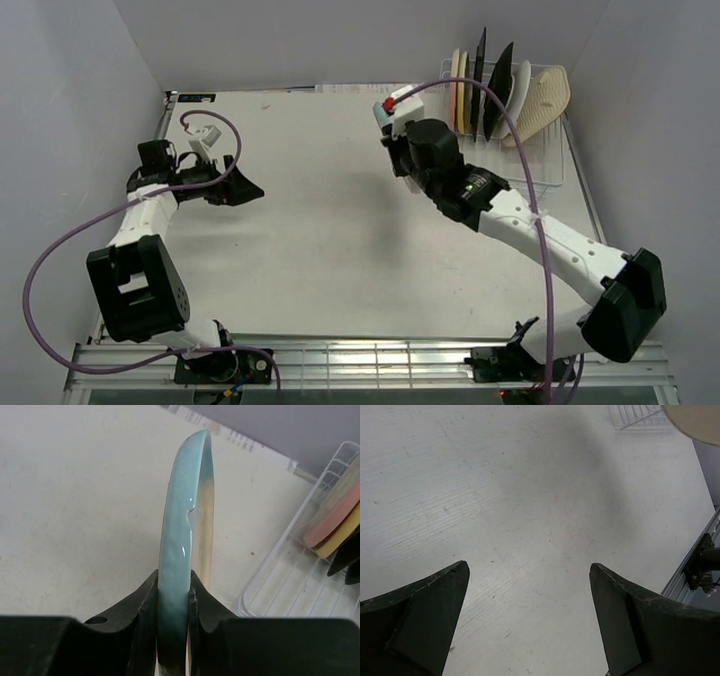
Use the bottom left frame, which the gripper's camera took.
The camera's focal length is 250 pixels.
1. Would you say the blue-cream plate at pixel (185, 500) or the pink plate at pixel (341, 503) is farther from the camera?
The pink plate.
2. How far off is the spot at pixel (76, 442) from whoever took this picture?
49.5 cm.
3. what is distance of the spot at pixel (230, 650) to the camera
3.1 cm.
